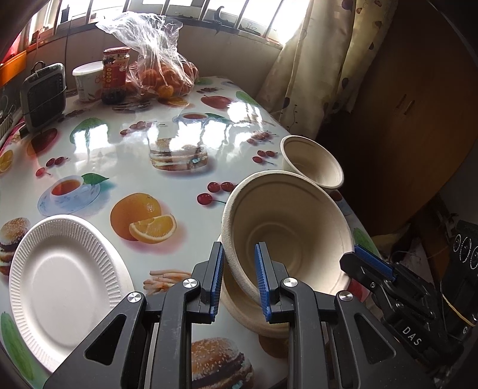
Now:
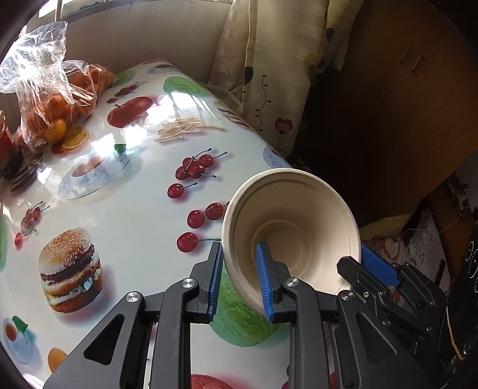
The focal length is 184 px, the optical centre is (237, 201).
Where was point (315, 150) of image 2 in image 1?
hidden
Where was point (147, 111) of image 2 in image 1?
[227, 105]
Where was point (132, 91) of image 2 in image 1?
[214, 91]
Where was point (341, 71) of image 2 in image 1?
[350, 114]
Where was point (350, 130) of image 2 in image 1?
[352, 161]
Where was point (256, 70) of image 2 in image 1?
[291, 101]
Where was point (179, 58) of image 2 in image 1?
[237, 81]
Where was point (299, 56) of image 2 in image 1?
[319, 95]
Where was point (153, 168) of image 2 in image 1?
[238, 129]
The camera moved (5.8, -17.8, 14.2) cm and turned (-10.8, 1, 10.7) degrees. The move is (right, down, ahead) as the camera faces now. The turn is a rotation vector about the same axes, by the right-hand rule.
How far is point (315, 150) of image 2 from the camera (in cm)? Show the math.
Match in image 1: hidden, so can't triangulate
Depth ≈ 81.2 cm
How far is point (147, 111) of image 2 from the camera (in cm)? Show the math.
Match in image 1: (227, 105)
Lens distortion: too large to triangulate
Depth ≈ 23.9 cm
